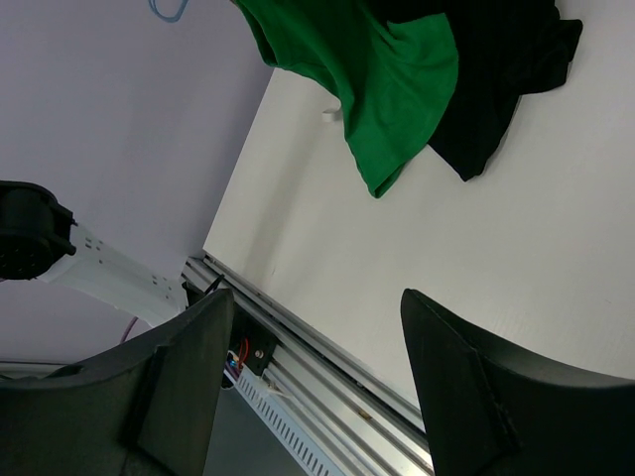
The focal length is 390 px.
What's the remaining forward stroke to the cloth at pixel (517,47)?
Answer:
13.8in.
sideways offset the cloth at pixel (517,47) vs gripper
Answer:
Right: 8.6in.
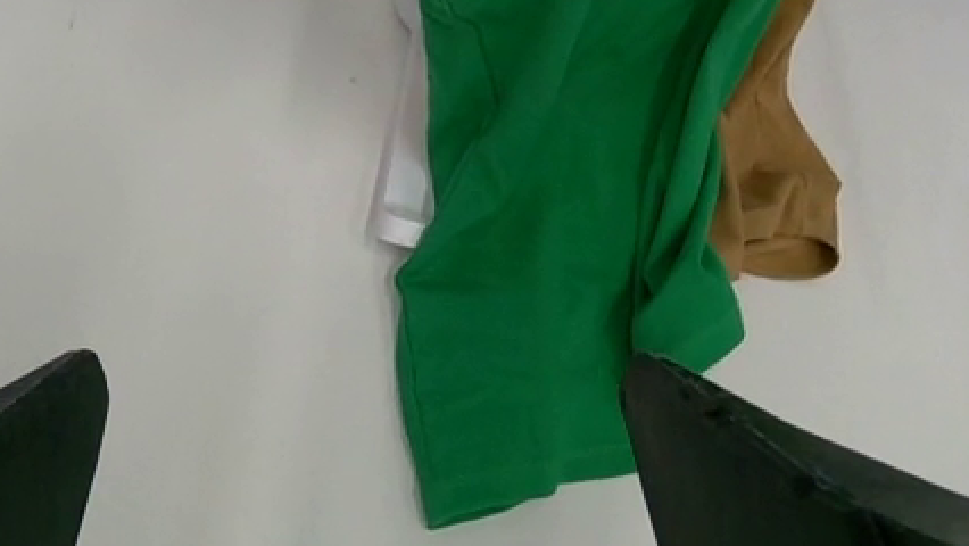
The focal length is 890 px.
What's the remaining forward stroke to the tan cloth at pixel (776,228)?
Answer:
10.4in.
sideways offset the tan cloth at pixel (776,228) vs gripper
Answer:
Right: 8.9in.
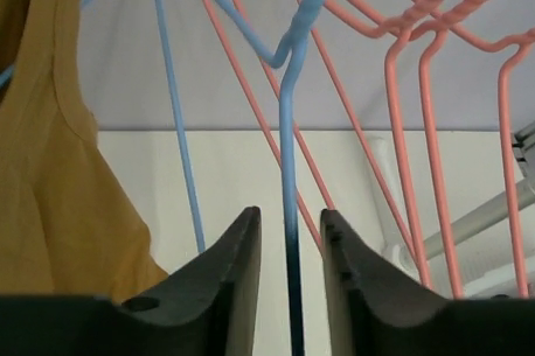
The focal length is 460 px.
What's the remaining forward stroke to the tan cloth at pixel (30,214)?
Answer:
3.7in.
sideways offset the tan cloth vs gripper
Answer:
Left: 7.4in.
